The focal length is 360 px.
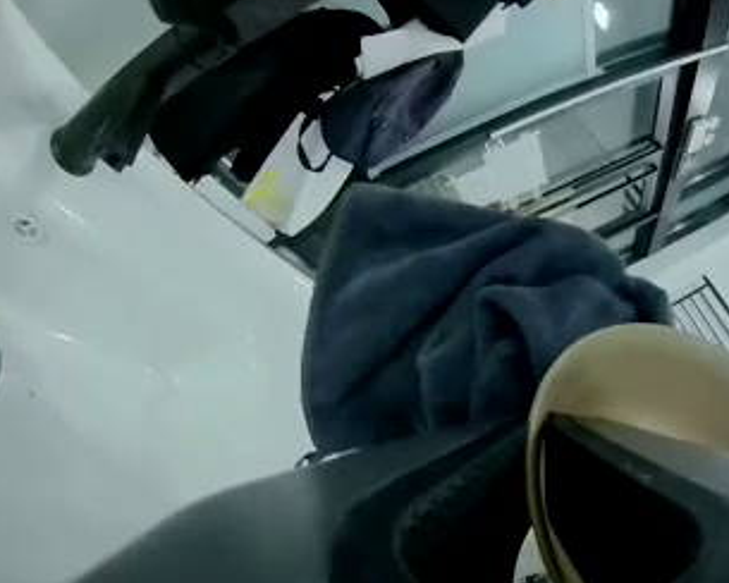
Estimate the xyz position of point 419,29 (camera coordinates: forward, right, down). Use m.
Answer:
(0.640, 0.069, -0.532)

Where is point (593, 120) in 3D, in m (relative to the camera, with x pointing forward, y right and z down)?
(1.560, 1.196, -0.960)

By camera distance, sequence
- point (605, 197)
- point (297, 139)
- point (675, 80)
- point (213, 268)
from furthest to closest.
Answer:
point (605, 197)
point (675, 80)
point (297, 139)
point (213, 268)

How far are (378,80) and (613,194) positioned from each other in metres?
2.24

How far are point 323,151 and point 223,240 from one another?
489 millimetres

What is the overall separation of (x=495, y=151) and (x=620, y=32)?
911 millimetres

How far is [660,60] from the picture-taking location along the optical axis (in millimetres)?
1157

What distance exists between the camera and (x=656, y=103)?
1451 millimetres

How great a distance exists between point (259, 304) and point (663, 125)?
96.02 inches

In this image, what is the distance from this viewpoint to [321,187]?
0.96 m

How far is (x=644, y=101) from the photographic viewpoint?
1.44 m

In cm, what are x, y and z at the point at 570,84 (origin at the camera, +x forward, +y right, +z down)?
(137.8, 92.3, -102.8)

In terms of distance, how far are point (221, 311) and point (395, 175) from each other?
143.5cm

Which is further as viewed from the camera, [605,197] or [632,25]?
[605,197]

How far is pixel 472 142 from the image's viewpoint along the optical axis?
5.141 feet

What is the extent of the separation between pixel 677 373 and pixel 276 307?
0.46 meters

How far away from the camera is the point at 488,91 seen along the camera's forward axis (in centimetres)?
142.8

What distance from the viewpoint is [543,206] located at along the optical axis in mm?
2062

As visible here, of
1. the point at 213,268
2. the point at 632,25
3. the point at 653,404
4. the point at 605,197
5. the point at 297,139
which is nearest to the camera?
the point at 653,404

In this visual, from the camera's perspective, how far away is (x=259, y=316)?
18.34 inches

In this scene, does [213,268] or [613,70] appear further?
[613,70]

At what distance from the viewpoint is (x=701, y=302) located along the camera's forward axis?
3.30 m

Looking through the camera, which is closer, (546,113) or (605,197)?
(546,113)
